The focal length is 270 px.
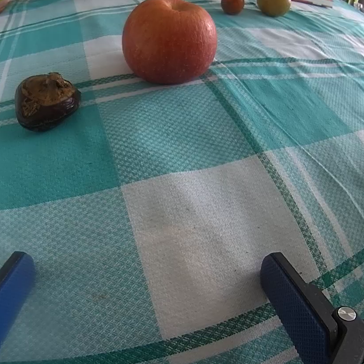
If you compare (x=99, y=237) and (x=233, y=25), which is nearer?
(x=99, y=237)

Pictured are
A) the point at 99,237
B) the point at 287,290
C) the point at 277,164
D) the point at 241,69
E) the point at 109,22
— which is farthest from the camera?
the point at 109,22

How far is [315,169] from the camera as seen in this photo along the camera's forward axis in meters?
0.151

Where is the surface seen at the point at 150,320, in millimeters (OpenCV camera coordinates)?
(-11, 54, 97)

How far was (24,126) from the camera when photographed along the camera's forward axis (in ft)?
0.461

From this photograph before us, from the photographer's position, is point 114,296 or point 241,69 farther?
point 241,69

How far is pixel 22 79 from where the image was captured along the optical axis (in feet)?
0.600

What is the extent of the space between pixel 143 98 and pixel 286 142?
9.6 centimetres

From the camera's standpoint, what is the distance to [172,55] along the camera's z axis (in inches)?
6.28

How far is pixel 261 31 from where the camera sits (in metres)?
0.268

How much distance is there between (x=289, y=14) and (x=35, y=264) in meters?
0.429

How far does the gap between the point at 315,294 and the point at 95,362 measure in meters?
0.084

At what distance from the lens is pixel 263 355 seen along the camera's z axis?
0.297 ft

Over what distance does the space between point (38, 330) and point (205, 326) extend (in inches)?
2.65

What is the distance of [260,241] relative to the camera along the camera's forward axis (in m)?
0.121

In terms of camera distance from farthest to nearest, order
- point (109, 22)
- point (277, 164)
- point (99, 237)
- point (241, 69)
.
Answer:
point (109, 22)
point (241, 69)
point (277, 164)
point (99, 237)

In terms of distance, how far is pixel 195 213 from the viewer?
0.126 m

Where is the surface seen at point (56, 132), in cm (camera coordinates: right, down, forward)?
(-7.5, -3.0, 14.9)

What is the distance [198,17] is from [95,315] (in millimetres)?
178

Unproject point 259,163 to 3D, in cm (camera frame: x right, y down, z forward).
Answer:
(4.3, -1.0, 14.8)

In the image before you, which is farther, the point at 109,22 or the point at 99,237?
the point at 109,22

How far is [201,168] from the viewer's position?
0.144 m

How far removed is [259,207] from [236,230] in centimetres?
1.8
